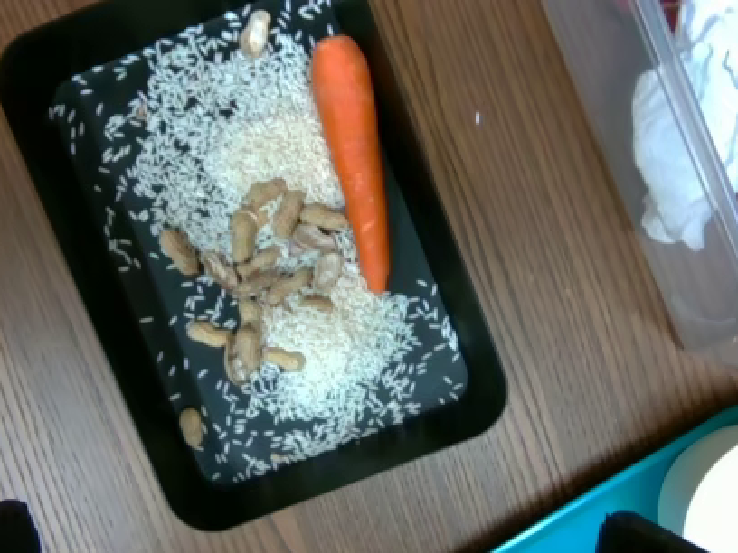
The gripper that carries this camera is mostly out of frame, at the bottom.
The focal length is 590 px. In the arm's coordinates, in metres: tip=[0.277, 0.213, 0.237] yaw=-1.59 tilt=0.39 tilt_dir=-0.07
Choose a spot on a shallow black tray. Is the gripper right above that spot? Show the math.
Shallow black tray: at (113, 28)
Where the gripper would land: (308, 358)
Offset right in the image ≈ -0.103 m
Offset up in the image ≈ 0.174 m
Image right, in the arm's axes = (cos(yaw), sin(yaw)) = (cos(-1.59), sin(-1.59)) = (-0.019, -1.000)
Image up, in the arm's axes = (-sin(yaw), cos(yaw)) = (1.000, -0.019)
Move = offset right * image right + offset up * image up = -0.103 * (-0.019, -1.000) + 0.174 * (1.000, -0.019) = (0.176, 0.100) m
New position = tip + move = (0.277, 0.213) + (0.176, 0.100) = (0.453, 0.313) m
Distance to move = sqrt(0.176^2 + 0.100^2) = 0.202 m
Lined up (within 0.02 m)? 0.202 >= 0.02, so no
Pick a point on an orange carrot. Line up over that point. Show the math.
Orange carrot: at (342, 84)
Where the gripper would land: (308, 358)
Offset right in the image ≈ 0.016 m
Offset up in the image ≈ 0.142 m
Image right, in the arm's axes = (cos(yaw), sin(yaw)) = (cos(-1.59), sin(-1.59)) = (-0.019, -1.000)
Image up, in the arm's axes = (-sin(yaw), cos(yaw)) = (1.000, -0.019)
Move = offset right * image right + offset up * image up = 0.016 * (-0.019, -1.000) + 0.142 * (1.000, -0.019) = (0.142, -0.019) m
New position = tip + move = (0.277, 0.213) + (0.142, -0.019) = (0.419, 0.194) m
Distance to move = sqrt(0.142^2 + (-0.019)^2) = 0.143 m
Lined up before the move (within 0.02 m)? 0.143 >= 0.02, so no
